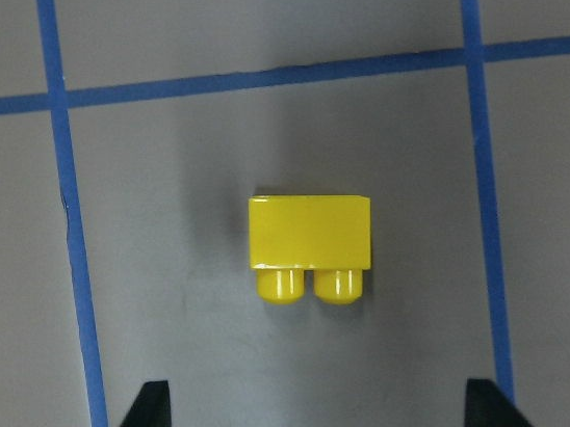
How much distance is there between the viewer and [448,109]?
0.26m

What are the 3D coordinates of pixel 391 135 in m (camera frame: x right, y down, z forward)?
(0.058, -0.043, 0.262)

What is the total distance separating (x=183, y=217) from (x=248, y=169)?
0.04 meters

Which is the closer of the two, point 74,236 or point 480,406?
point 480,406

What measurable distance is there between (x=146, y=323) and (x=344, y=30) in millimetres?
196

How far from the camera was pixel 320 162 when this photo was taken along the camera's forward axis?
10.38 inches

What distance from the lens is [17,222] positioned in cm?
27.0

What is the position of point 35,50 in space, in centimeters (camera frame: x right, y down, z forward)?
(-13.7, -9.0, 26.4)

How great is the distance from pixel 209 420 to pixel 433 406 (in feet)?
0.41

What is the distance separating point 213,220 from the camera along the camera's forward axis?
267mm

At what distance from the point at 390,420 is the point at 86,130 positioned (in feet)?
0.77

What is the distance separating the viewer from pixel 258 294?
26.8 centimetres

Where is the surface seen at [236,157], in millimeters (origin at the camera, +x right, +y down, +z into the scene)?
(-27, -31, 265)

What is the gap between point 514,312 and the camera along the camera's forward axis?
0.27 meters

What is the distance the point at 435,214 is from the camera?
0.27 m

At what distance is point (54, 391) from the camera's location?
10.75 inches

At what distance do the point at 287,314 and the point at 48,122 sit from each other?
6.72 inches

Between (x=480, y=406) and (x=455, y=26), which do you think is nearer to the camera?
(x=480, y=406)

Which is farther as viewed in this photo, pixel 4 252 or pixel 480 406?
pixel 4 252

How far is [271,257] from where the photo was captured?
0.810ft

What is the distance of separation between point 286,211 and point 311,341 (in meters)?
0.08
